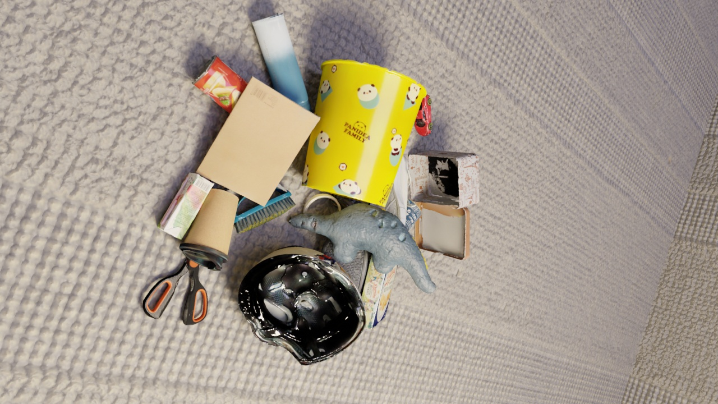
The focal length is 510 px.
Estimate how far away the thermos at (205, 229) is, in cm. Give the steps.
Edge pixels: (235, 194), (197, 263)
True size across the line of sight ≈ 15.1 cm
Size in pixels = √((235 - 197)² + (263 - 194)²) = 79 px
Distance = focal length × true size / size in pixels = 510 × 15.1 / 79 = 97.5 cm
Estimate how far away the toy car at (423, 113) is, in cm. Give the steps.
Edge pixels: (426, 95), (427, 135)
True size across the line of sight ≈ 10.2 cm
Size in pixels = √((427 - 426)² + (135 - 95)²) = 40 px
Distance = focal length × true size / size in pixels = 510 × 10.2 / 40 = 130.1 cm
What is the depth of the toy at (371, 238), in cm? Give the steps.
Edge pixels: (288, 221), (426, 268)
True size across the line of sight ≈ 31.7 cm
Size in pixels = √((426 - 288)² + (268 - 221)²) = 146 px
Distance = focal length × true size / size in pixels = 510 × 31.7 / 146 = 110.7 cm
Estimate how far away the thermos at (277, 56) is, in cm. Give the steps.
Edge pixels: (276, 14), (307, 110)
True size across the line of sight ≈ 20.3 cm
Size in pixels = √((307 - 276)² + (110 - 14)²) = 101 px
Distance = focal length × true size / size in pixels = 510 × 20.3 / 101 = 102.5 cm
